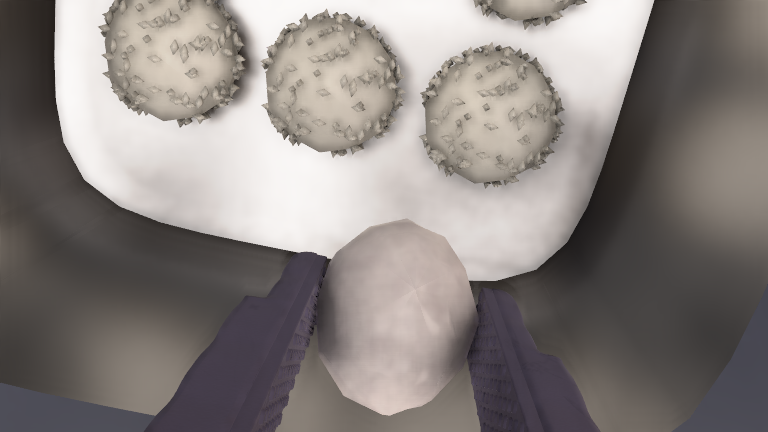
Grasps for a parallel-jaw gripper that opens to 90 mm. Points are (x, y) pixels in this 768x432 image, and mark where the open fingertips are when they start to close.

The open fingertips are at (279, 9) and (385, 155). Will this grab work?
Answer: Yes

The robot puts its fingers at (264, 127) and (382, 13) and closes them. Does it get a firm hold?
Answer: Yes

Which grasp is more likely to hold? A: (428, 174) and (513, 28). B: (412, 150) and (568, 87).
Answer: A

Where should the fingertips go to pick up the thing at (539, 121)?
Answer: [[413, 156], [552, 56]]

